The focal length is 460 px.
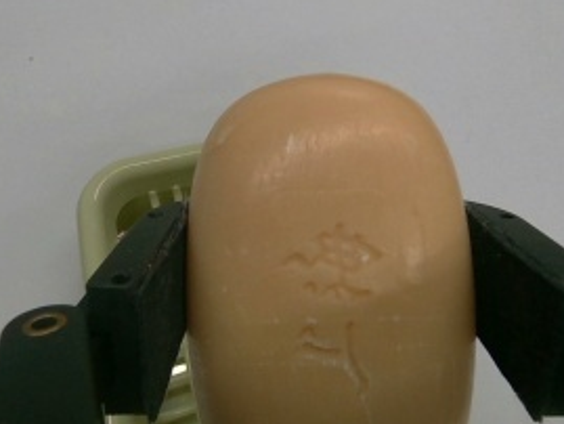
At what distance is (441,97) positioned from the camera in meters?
0.225

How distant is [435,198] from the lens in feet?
0.269

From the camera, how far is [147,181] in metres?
0.160

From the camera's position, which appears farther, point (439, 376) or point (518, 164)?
point (518, 164)

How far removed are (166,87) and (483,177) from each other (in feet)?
0.498

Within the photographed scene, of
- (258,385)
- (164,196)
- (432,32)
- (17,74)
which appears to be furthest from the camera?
(432,32)

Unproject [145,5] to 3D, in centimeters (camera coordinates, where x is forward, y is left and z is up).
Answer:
(23.6, 7.1, 10.8)

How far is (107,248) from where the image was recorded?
0.146m

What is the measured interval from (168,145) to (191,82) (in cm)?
3.7

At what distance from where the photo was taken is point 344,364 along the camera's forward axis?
7.4cm

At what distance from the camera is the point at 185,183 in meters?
0.167

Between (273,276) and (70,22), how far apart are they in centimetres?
21.2

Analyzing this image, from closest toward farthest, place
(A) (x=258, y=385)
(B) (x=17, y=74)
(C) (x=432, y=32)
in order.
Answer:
1. (A) (x=258, y=385)
2. (B) (x=17, y=74)
3. (C) (x=432, y=32)

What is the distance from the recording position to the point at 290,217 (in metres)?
0.077

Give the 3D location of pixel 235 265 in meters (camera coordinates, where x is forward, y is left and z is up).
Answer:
(0.078, 0.008, -0.009)

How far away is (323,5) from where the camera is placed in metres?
0.248

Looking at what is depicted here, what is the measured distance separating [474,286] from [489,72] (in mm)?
185

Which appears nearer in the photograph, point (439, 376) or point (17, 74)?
point (439, 376)

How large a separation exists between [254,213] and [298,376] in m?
0.028

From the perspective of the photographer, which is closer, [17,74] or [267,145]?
[267,145]

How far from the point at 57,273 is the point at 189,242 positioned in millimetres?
109

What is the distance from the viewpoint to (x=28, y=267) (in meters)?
0.170

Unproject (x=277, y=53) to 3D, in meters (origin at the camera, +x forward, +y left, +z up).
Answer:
(0.229, 0.002, 0.080)
